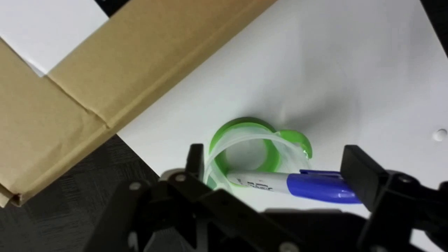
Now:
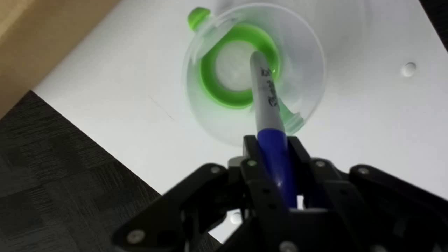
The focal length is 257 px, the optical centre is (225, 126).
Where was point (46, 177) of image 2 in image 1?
[76, 169]
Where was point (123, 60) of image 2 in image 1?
[188, 110]
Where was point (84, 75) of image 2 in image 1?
[155, 119]
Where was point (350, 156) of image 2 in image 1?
hidden
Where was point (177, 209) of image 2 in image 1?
on the gripper
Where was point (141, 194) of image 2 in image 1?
hidden
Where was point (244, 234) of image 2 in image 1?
on the gripper
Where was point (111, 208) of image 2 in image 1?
hidden
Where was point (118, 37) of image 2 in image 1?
[187, 91]
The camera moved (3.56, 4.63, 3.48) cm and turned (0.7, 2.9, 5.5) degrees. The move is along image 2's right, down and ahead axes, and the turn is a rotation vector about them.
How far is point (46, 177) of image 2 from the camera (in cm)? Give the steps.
Same point in image 1: (76, 169)
Lens distortion: small
Corrected for the turn = (76, 169) rotated by (-0.7, -2.9, -5.5) degrees = (63, 189)
Parallax in x = 63 - 46 = 17 px
Pixels from centre = 63 - 225 = -162 px
Depth = (focal length × move right - pixels from centre × move ahead) / parallax = (257 × 3.56 - (-162) × 3.48) / 17 = (914.92 - (-563.76)) / 17 = 1478.68 / 17 = 87.0 cm
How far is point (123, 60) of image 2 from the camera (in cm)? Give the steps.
Same point in image 1: (188, 110)
Lens distortion: small
Corrected for the turn = (188, 110) rotated by (-0.7, -2.9, -5.5) degrees = (173, 117)
Parallax in y = 117 - 60 = 57 px
Pixels from centre = 117 - 126 = -9 px
Depth = (focal length × move down - pixels from centre × move ahead) / parallax = (257 × 4.63 - (-9) × 3.48) / 57 = (1189.91 - (-31.32)) / 57 = 1221.23 / 57 = 21.4 cm
